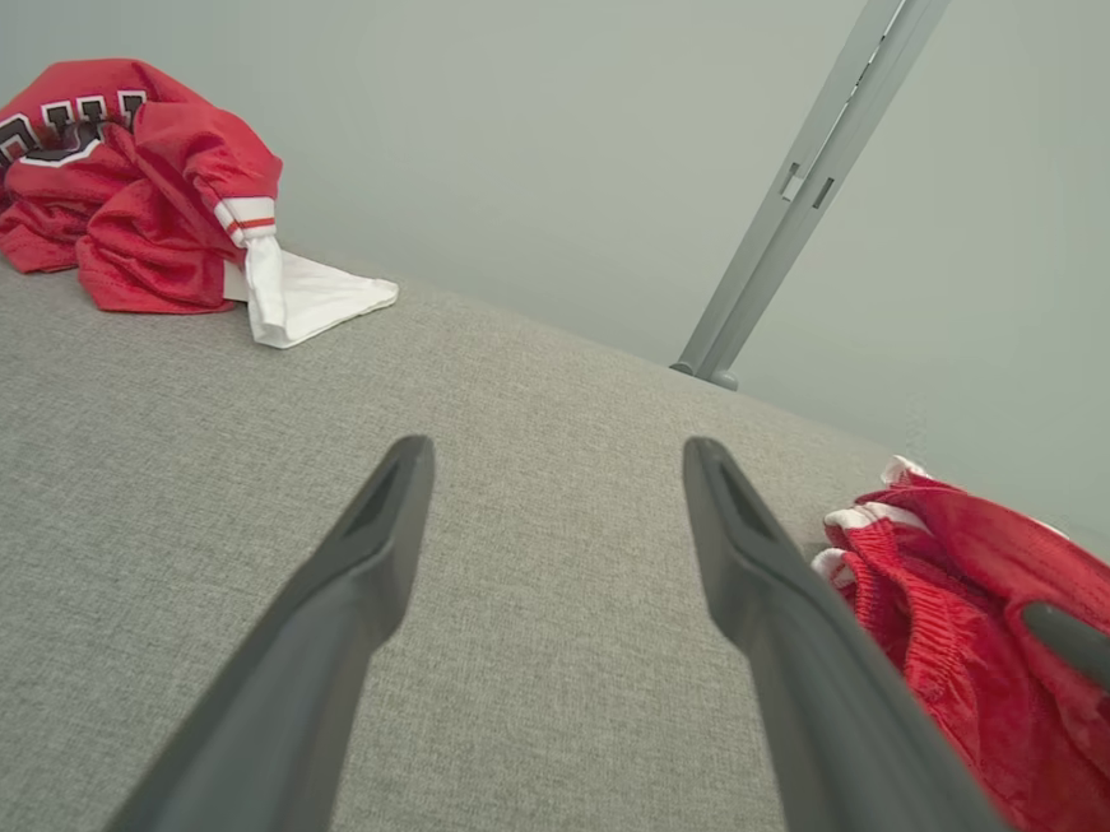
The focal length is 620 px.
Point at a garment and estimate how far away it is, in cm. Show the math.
Position in the image: (111, 177)
Endpoints: (94, 301), (161, 73)
Span in pixels = sqrt((161 - 94)**2 + (301 - 73)**2) = 238 px
Real span ~ 11.9 cm
Distance from the camera = focal length * real span / span in pixels = 620 * 11.9 / 238 = 31.0 cm
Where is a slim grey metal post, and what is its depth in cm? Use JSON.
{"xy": [899, 18], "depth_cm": 59.5}
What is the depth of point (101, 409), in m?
0.24
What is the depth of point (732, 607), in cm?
8.5
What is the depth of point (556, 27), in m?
0.61
